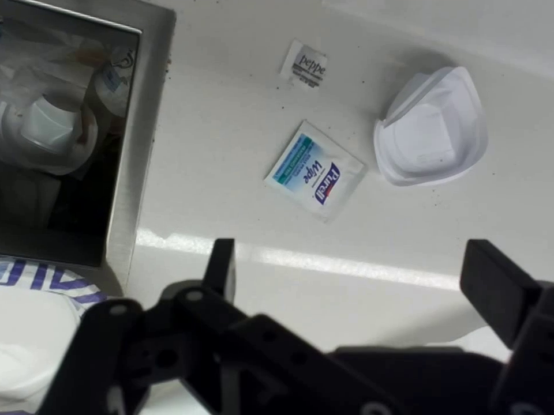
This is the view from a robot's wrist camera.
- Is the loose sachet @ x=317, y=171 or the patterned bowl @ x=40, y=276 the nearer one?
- The patterned bowl is closer to the camera.
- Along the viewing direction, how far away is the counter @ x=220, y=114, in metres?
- Looks like 0.279 m.
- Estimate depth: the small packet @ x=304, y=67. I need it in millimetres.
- 286 mm or so.
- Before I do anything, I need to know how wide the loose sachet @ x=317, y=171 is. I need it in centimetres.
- About 6.1 cm.
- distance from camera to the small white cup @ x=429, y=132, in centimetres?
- Roughly 29.8 cm from the viewpoint.
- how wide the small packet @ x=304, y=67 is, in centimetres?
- I'd say 3.0 cm.
